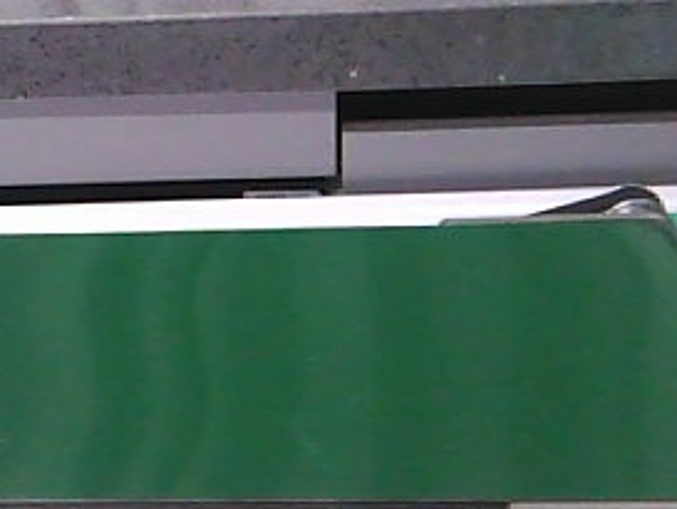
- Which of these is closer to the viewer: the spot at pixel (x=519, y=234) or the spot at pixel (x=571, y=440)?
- When the spot at pixel (x=519, y=234) and the spot at pixel (x=571, y=440) are compared by distance to the camera, the closer is the spot at pixel (x=571, y=440).
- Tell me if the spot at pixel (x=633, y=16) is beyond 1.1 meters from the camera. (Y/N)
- N
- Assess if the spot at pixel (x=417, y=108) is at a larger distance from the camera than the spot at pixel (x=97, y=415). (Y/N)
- Y
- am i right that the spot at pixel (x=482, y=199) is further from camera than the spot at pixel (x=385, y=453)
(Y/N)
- Y
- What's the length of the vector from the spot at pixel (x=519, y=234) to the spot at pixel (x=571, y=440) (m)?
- The real-world distance between the spot at pixel (x=519, y=234) and the spot at pixel (x=571, y=440) is approximately 0.119 meters.
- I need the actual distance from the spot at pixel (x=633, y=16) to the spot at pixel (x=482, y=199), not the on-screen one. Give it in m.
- The spot at pixel (x=633, y=16) and the spot at pixel (x=482, y=199) sit about 0.109 meters from each other.
